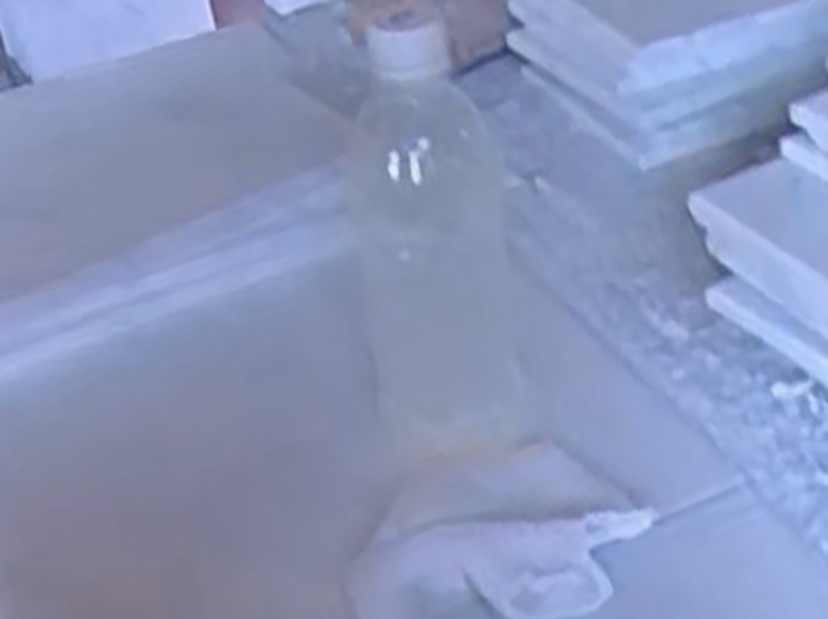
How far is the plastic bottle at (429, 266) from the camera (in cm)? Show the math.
Edge pixels: (408, 17), (458, 452)
Actual span ~ 18.3 cm
Span in pixels = sqrt((458 - 408)**2 + (452 - 17)**2) = 438 px
Focal length ~ 1500 px
Depth = focal length * actual span / span in pixels = 1500 * 18.3 / 438 = 62.7 cm
